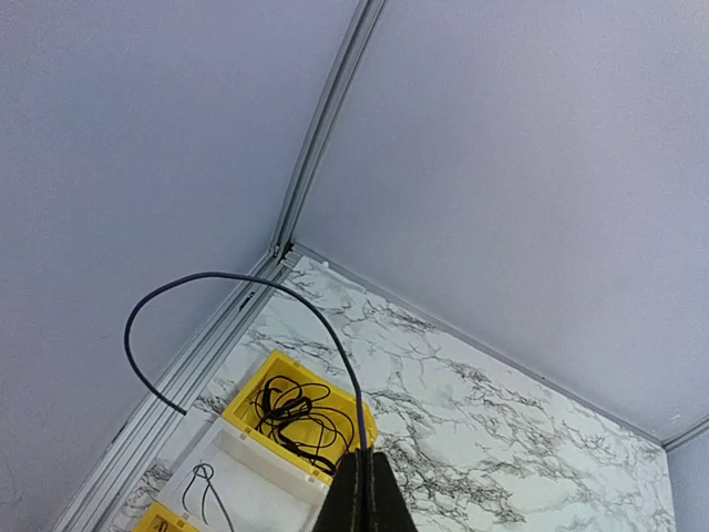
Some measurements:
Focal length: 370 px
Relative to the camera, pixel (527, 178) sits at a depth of 0.532 m.
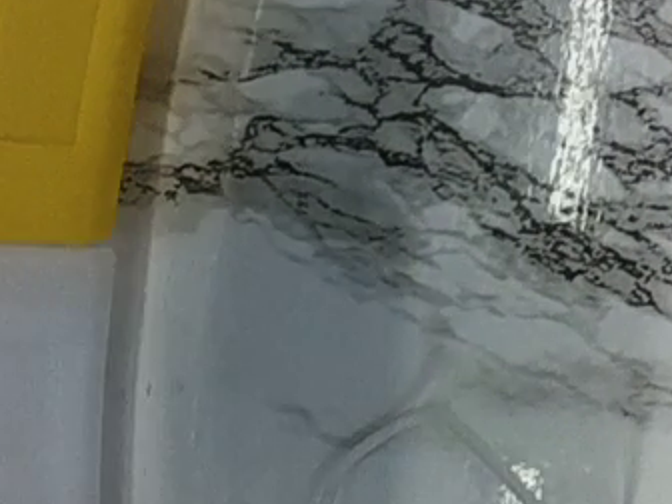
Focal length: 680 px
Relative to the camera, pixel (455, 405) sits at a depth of 0.133 m.
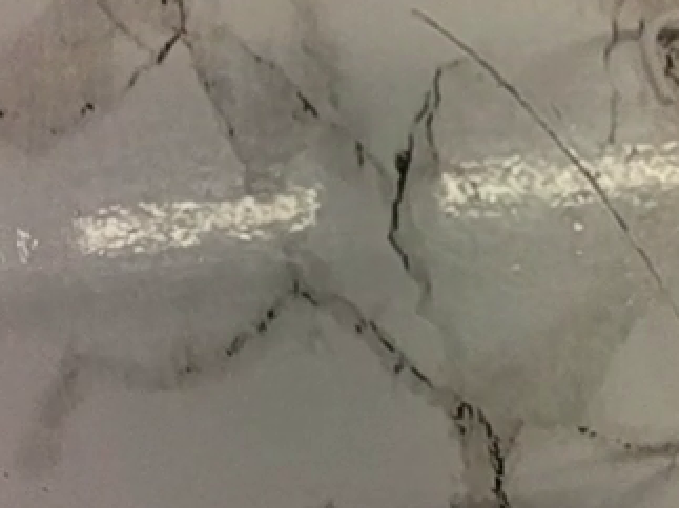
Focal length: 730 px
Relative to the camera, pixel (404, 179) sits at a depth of 0.101 m.
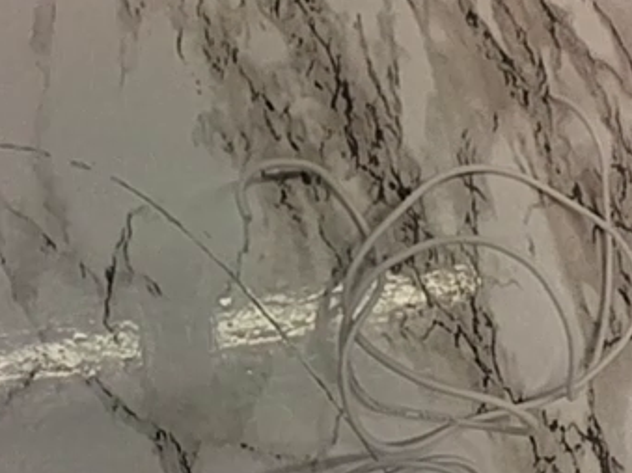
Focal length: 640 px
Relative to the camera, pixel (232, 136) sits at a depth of 0.146 m.
